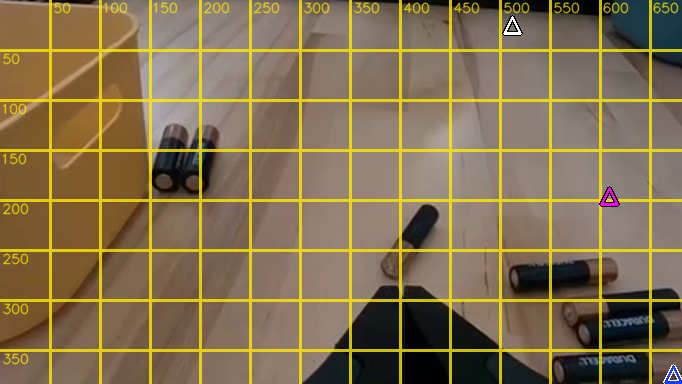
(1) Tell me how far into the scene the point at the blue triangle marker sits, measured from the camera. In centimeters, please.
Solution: Approx. 14.8 cm
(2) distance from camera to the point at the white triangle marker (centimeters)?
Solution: Approx. 47.9 cm
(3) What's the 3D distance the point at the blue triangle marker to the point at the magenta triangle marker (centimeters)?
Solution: Approx. 11.3 cm
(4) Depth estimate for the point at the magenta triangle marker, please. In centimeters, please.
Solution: Approx. 24.1 cm
